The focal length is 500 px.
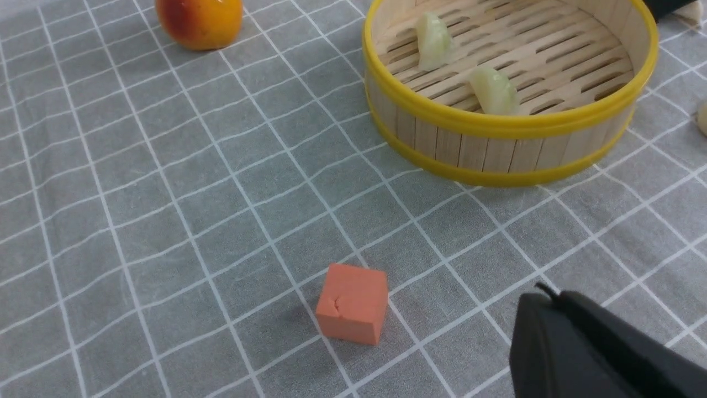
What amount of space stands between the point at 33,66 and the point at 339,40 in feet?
1.01

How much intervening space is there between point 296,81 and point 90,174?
19.2 centimetres

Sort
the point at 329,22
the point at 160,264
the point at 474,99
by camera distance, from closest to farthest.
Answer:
the point at 160,264 < the point at 474,99 < the point at 329,22

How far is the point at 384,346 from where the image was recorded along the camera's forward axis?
30.9cm

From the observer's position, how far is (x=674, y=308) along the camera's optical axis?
30.9 cm

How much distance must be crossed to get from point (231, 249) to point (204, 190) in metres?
0.06

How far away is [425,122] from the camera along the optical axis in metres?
0.35

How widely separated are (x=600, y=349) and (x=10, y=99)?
54.7cm

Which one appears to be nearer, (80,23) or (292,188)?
(292,188)

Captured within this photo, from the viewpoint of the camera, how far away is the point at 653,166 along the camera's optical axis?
1.229ft

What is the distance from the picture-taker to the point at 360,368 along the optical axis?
0.989 ft

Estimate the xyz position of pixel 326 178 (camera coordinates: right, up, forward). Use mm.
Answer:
(-24, 21, 389)

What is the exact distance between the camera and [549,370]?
8.6cm

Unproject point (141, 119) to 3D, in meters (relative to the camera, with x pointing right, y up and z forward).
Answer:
(-0.190, 0.076, 0.444)

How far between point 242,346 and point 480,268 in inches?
6.39

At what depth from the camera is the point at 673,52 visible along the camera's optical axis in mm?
448

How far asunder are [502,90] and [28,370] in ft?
1.21

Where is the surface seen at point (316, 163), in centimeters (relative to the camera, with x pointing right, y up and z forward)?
(-3.3, 3.4, 39.9)

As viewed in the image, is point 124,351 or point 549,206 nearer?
point 124,351

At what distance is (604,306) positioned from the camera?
0.31 meters

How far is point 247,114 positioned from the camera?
43.8cm

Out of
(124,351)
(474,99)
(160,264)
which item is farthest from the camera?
(474,99)
